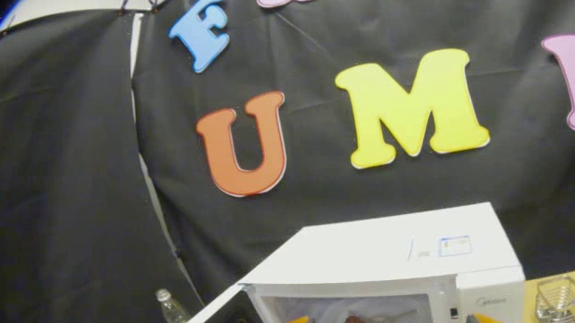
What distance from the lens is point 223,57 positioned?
0.916m

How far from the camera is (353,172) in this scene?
76.3cm

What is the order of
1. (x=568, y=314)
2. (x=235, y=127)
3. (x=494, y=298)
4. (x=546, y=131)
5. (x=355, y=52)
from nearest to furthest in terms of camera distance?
(x=494, y=298) < (x=568, y=314) < (x=546, y=131) < (x=355, y=52) < (x=235, y=127)

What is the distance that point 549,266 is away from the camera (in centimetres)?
52.2

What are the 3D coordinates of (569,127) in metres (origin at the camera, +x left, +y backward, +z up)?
(-0.677, -0.489, 0.135)

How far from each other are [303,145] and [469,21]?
0.605m

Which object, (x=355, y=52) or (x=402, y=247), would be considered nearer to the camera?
(x=402, y=247)

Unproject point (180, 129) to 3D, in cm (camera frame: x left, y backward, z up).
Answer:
(38.1, -99.9, 13.3)

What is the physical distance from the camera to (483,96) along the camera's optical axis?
61.4 cm

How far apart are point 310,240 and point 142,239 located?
61.5 cm

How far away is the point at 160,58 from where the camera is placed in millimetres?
1030

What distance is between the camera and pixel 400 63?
70.8cm

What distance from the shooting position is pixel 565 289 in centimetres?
34.1

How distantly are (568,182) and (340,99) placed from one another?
0.661 m

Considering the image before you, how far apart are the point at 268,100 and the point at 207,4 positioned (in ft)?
1.788

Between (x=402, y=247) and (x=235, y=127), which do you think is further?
(x=235, y=127)

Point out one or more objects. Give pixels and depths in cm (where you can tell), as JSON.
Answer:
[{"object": "wire basket", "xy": [558, 307]}, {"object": "microwave", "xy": [394, 281], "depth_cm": 32.9}]

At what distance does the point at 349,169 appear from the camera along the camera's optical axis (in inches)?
30.18
